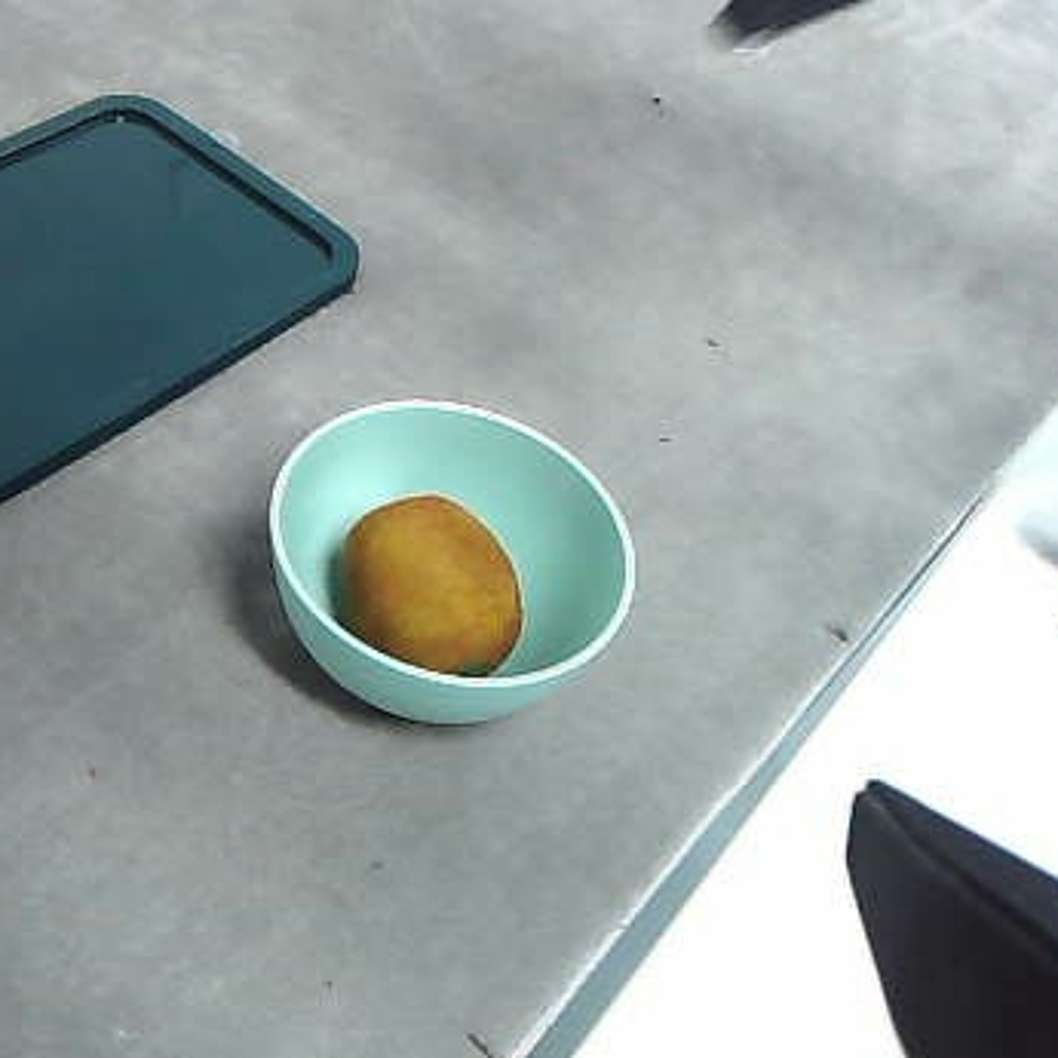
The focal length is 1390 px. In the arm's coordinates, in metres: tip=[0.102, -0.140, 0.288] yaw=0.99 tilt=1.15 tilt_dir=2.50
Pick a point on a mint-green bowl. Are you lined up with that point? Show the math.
Mint-green bowl: pixel (538, 486)
Going straight down, the gripper lands: below the picture
Gap right in the picture ≈ 0.100 m
Gap up in the picture ≈ 0.283 m
Picture right, in the arm's axes = (cos(yaw), sin(yaw)) = (cos(0.99), sin(0.99)) = (0.549, 0.836)
Picture up, in the arm's axes = (-sin(yaw), cos(yaw)) = (-0.836, 0.549)
Move = gap right × picture right + gap up × picture up = 0.100 × (0.549, 0.836) + 0.283 × (-0.836, 0.549) = (-0.182, 0.239) m
Target = tip + move = (0.102, -0.140) + (-0.182, 0.239) = (-0.080, 0.099) m
Length of the move = √((-0.182)² + 0.239²) = 0.300 m
Lined up (within 0.02 m)? 0.300 ≥ 0.02, so no
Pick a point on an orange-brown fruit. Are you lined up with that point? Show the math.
Orange-brown fruit: pixel (433, 587)
Going straight down, the gripper lands: below the picture
Gap right in the picture ≈ 0.060 m
Gap up in the picture ≈ 0.229 m
Picture right, in the arm's axes = (cos(yaw), sin(yaw)) = (cos(0.99), sin(0.99)) = (0.549, 0.836)
Picture up, in the arm's axes = (-sin(yaw), cos(yaw)) = (-0.836, 0.549)
Move = gap right × picture right + gap up × picture up = 0.060 × (0.549, 0.836) + 0.229 × (-0.836, 0.549) = (-0.159, 0.176) m
Target = tip + move = (0.102, -0.140) + (-0.159, 0.176) = (-0.057, 0.036) m
Length of the move = √((-0.159)² + 0.176²) = 0.237 m
Lined up (within 0.02 m)? 0.237 ≥ 0.02, so no
